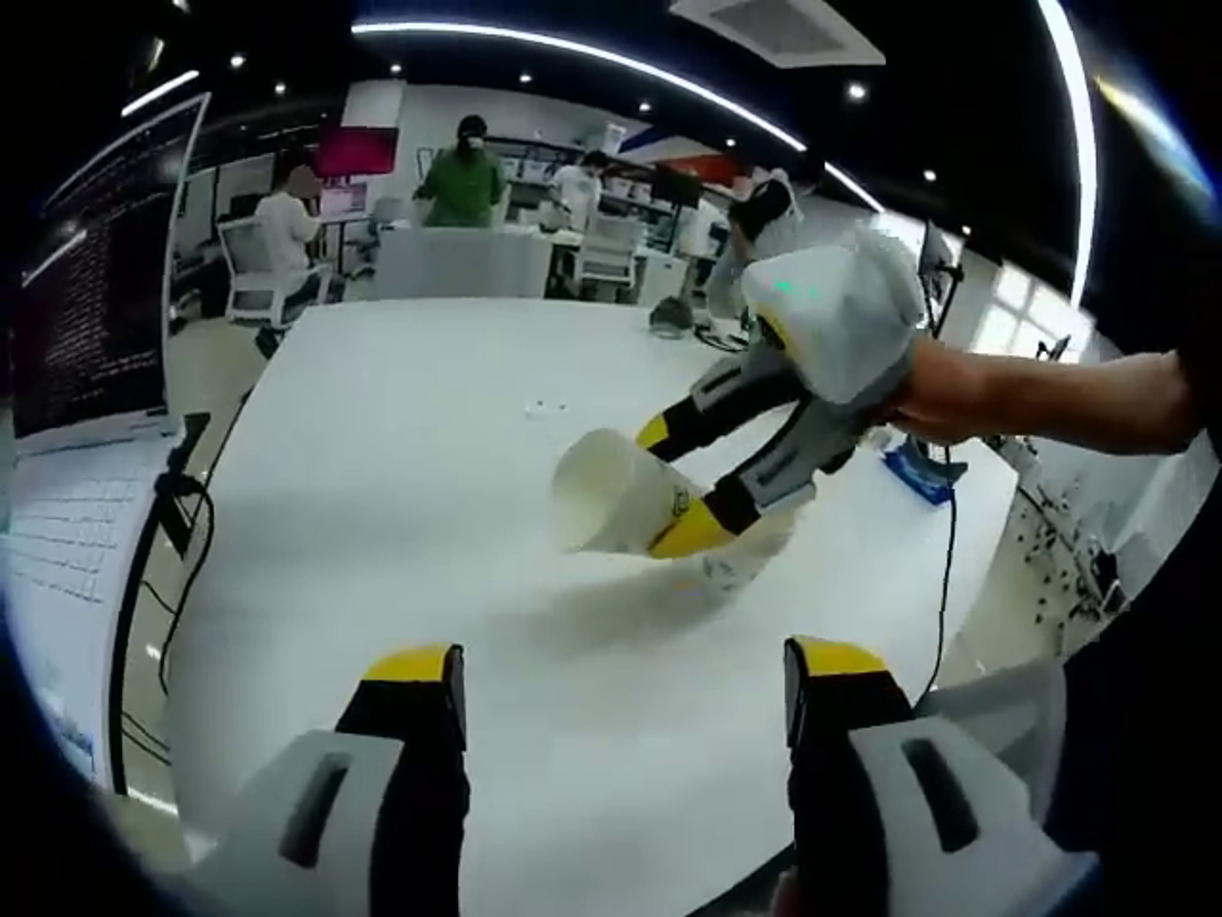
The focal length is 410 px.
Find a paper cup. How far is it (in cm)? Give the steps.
Location: (617, 495)
Edges: (575, 550), (649, 452)
Span in the image = √((649 - 575)² + (550 - 452)²) = 123 px
True span ≈ 6.4 cm
Distance from the camera = focal length · true span / span in the image = 410 · 6.4 / 123 = 21.3 cm
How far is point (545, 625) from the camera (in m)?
0.318
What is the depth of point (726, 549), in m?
0.341
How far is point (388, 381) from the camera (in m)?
0.565
